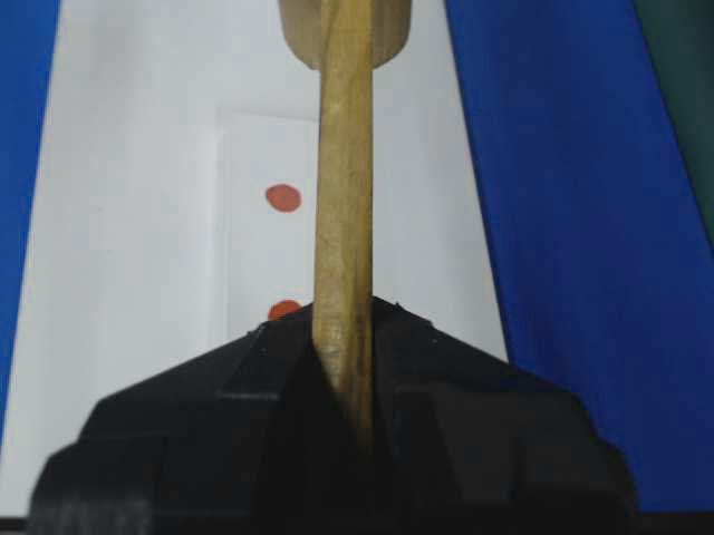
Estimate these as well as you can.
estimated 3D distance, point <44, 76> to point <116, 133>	4.7 cm
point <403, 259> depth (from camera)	36.6 cm
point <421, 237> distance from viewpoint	37.3 cm
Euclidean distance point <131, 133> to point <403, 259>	15.0 cm
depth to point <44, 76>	36.1 cm
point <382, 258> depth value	36.4 cm
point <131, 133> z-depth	36.1 cm
